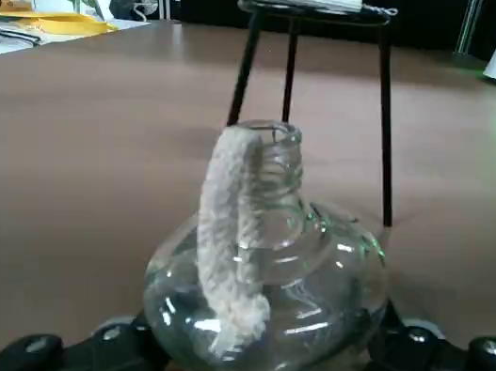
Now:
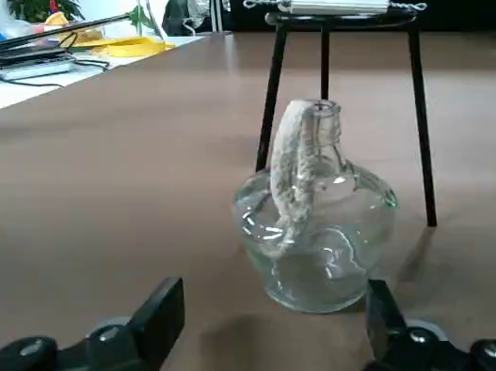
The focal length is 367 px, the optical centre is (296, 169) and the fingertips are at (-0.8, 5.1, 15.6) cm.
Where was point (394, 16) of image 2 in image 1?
[369, 17]
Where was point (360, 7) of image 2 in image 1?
[334, 5]
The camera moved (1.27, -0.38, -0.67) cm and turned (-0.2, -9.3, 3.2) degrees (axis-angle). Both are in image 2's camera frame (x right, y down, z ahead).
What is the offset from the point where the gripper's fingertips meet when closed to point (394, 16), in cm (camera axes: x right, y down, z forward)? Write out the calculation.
Same point in image 1: (369, 17)
Lens distortion: small
Without the rotation = (369, 17) rotated by (0.2, 9.3, -3.2) degrees = (424, 3)
Parallax in x = 424 − 394 = 30 px
Pixels from centre = 424 − 296 = 128 px
Depth = (focal length × move right − pixels from centre × move ahead) ÷ parallax = (367 × 1.27 − 128 × (-0.67)) ÷ 30 = (466.09 − (-85.76)) ÷ 30 = 551.85 ÷ 30 = 18.4 cm
Right of the camera ≈ 5.0 cm
Down from the camera ≈ -7.8 cm
From the fingertips = (right, down, depth) − fingertips = (5.0, -7.8, 18.4) − (-0.8, 5.1, 15.6) = (5.8, -12.9, 2.8) cm
Is that point where the fingertips would close? no
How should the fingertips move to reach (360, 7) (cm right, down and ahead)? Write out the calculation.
Same point in image 1: (334, 5)
Lens distortion: small
Without the rotation = (334, 5) rotated by (0.2, 9.3, -3.2) degrees = (386, -5)
Parallax in x = 386 − 360 = 26 px
Pixels from centre = 386 − 296 = 90 px
Depth = (focal length × move right − pixels from centre × move ahead) ÷ parallax = (367 × 1.27 − 90 × (-0.67)) ÷ 26 = (466.09 − (-60.3)) ÷ 26 = 526.39 ÷ 26 = 20.2 cm
Right of the camera = (x − centre x) × depth ÷ focal length = (360 − 296) × 20.2 ÷ 367 = 3.5 cm
Down from the camera = (y − centre y) × depth ÷ focal length = (7 − 169) × 20.2 ÷ 367 = -8.9 cm
From the fingertips = (right, down, depth) − fingertips = (3.5, -8.9, 20.2) − (-0.8, 5.1, 15.6) = (4.3, -14.0, 4.6) cm
Is that point where the fingertips would close? no
